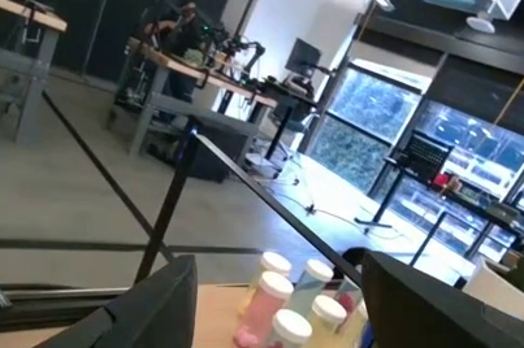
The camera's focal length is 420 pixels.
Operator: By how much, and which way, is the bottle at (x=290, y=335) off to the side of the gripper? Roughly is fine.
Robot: Just about 2 centimeters right.
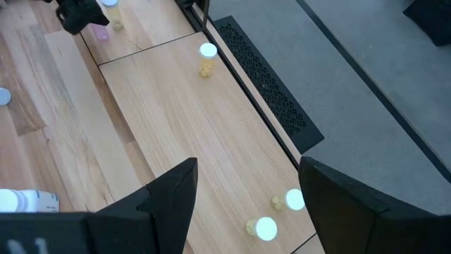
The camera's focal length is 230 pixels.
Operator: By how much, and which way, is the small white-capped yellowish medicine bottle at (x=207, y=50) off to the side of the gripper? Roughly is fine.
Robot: Just about 4 centimeters left.
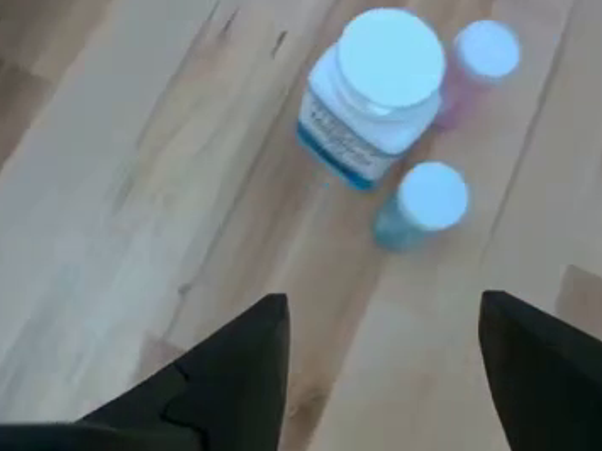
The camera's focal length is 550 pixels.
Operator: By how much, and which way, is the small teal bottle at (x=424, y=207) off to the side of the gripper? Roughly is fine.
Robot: Just about 2 centimeters right.
